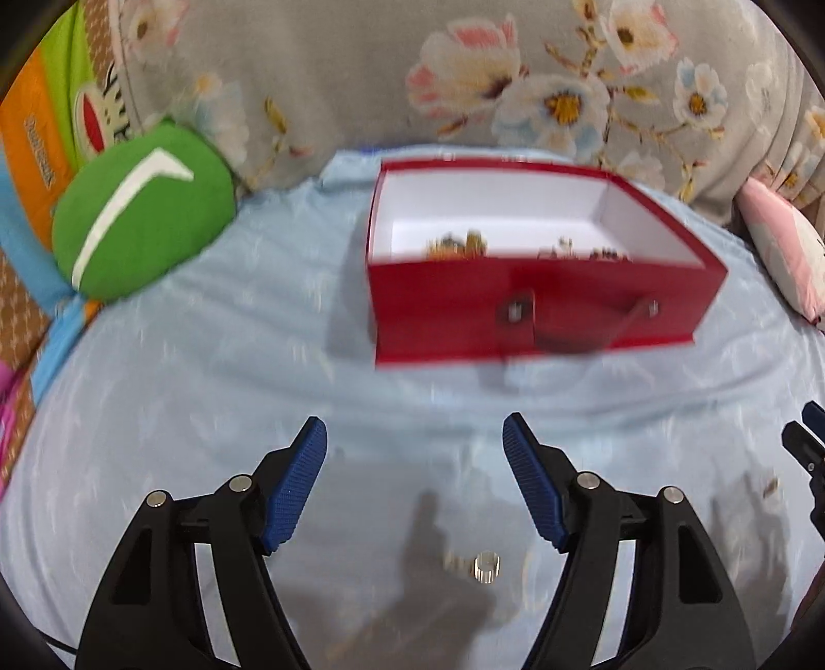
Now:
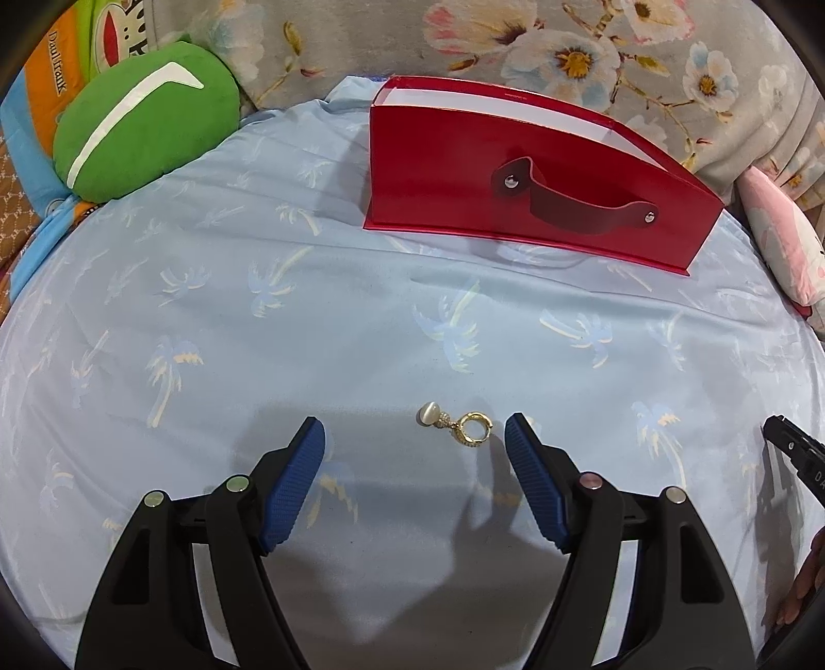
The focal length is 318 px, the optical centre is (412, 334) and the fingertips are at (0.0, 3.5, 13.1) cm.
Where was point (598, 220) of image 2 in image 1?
[602, 337]
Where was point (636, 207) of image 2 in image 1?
[638, 308]
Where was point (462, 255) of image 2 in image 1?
[471, 392]
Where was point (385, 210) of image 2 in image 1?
[393, 343]
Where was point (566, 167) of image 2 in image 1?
[567, 283]
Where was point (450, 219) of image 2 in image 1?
[456, 345]
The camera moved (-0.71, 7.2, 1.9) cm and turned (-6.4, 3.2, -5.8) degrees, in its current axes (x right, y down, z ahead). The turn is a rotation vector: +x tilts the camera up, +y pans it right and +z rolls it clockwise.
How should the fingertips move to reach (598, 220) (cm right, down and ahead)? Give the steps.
Same point in image 1: (602, 337)
Lens distortion: too large to triangulate
Depth by eye ≈ 17.4 cm
Right of the camera ≈ 12.3 cm
Down from the camera ≈ -7.5 cm
From the fingertips = (right, down, depth) - fingertips = (12.3, -7.5, 17.4) - (0.0, 3.5, 13.1) = (12.3, -11.0, 4.3) cm
Between the fingers? no
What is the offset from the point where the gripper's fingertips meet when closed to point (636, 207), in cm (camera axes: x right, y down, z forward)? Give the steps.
Same point in image 1: (638, 308)
Lens distortion: too large to triangulate
Depth by eye ≈ 18.2 cm
Right of the camera ≈ 16.9 cm
Down from the camera ≈ -9.6 cm
From the fingertips = (right, down, depth) - fingertips = (16.9, -9.6, 18.2) - (0.0, 3.5, 13.1) = (16.9, -13.1, 5.1) cm
Between the fingers? no
